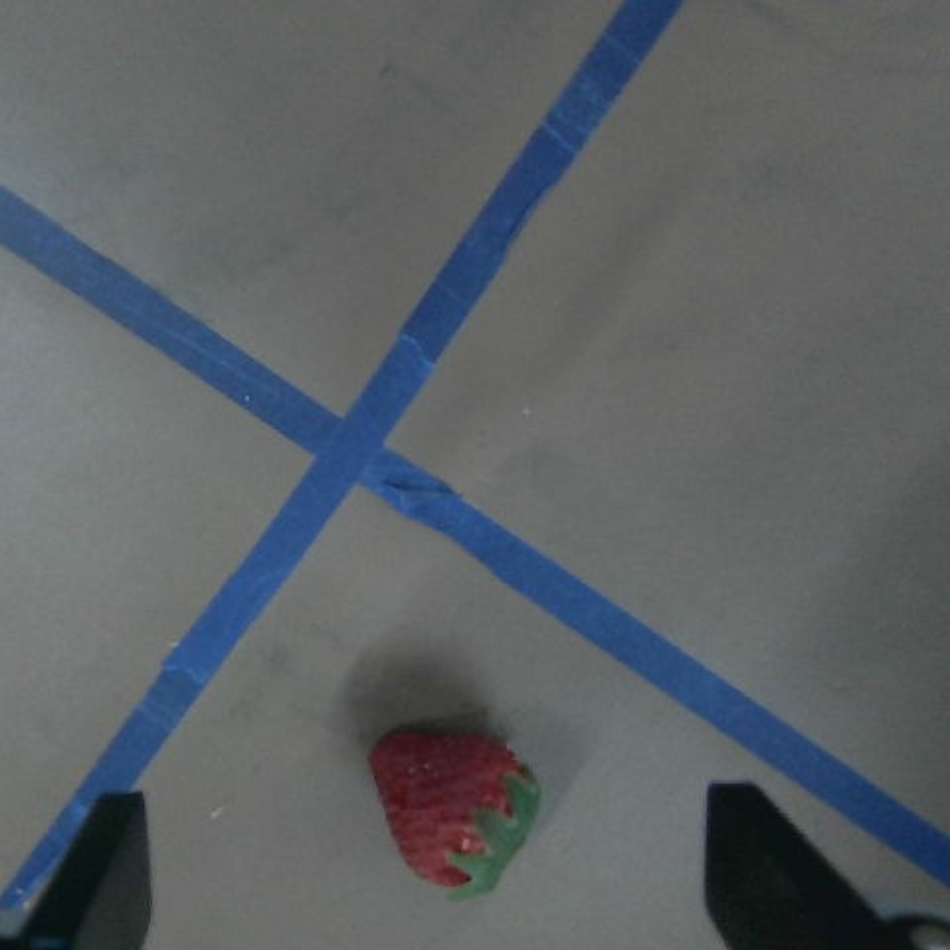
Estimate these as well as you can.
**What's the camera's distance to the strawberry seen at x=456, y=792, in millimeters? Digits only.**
185

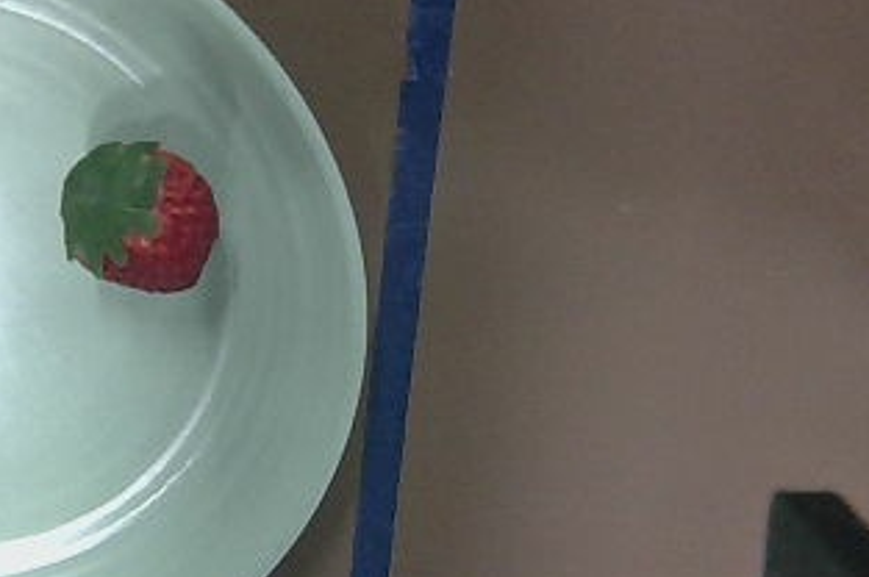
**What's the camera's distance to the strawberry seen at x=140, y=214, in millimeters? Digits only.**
261

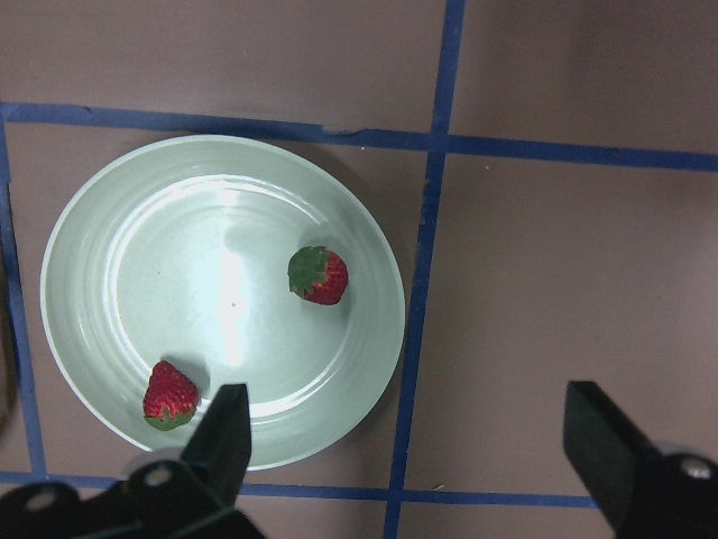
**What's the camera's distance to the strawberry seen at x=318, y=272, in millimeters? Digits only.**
275

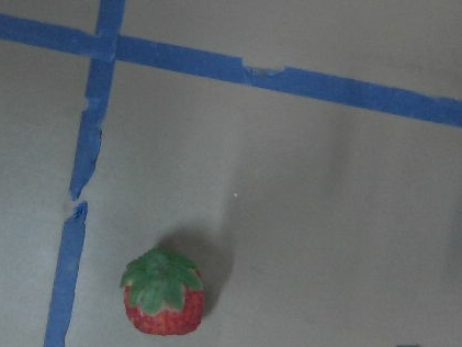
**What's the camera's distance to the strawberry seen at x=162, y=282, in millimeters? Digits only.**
185

